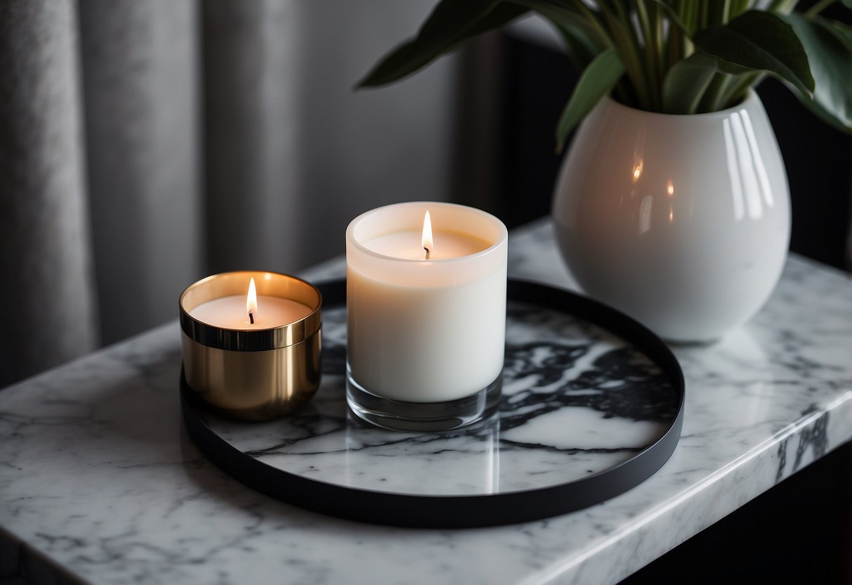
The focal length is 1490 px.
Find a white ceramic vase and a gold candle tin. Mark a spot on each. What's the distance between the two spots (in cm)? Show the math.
White ceramic vase: pixel (676, 216), depth ≈ 91.3 cm
Gold candle tin: pixel (253, 352), depth ≈ 81.2 cm
Difference in the image plane ≈ 26.0 cm
Depth difference = 91.3 − 81.2 = 10.1 cm
Distance = √(difference in the image plane² + depth difference²) = √(26.0² + 10.1²) = 27.9 cm
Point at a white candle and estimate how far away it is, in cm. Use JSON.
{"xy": [426, 301], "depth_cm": 80.4}
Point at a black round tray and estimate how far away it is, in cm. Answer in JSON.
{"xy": [586, 392], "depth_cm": 89.7}
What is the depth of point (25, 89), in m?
1.09
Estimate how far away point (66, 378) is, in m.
0.91
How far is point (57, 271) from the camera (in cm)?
117.4
